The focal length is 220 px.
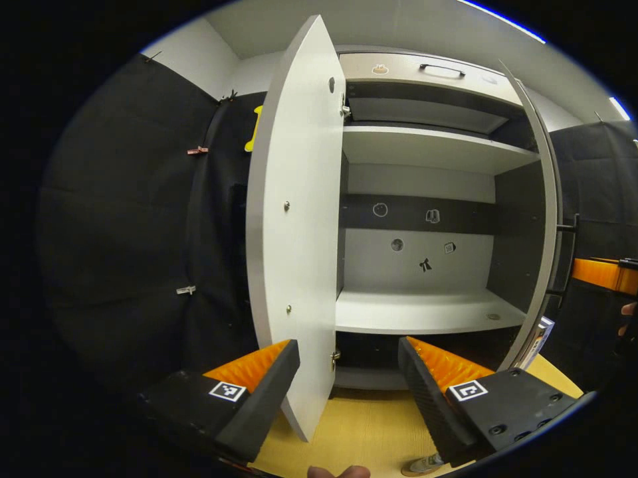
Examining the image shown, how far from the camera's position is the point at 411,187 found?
0.596 meters

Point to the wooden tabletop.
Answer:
(357, 425)

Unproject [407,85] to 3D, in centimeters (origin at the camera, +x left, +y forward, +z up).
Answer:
(-18.2, 33.4, 40.7)

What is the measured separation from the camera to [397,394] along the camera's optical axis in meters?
0.447

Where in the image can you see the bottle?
[424, 463]

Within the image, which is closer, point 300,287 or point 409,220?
point 300,287

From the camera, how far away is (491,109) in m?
0.315

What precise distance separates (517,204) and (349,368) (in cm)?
69.9

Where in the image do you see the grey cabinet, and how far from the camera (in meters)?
(429,150), 0.428 meters

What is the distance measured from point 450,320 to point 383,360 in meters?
0.249

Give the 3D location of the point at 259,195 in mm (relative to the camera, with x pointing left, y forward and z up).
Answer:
(41, 139, 34)

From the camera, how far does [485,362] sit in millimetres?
383

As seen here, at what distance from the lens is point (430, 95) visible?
1.157 feet

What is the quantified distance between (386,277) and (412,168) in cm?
40.5

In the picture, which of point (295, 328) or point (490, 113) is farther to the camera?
point (490, 113)

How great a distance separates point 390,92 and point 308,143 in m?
0.389

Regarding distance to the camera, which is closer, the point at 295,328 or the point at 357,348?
the point at 295,328

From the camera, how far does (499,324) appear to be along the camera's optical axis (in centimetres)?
31.1

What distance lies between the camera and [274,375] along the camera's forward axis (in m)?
0.096

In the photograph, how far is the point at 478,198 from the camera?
0.540 metres
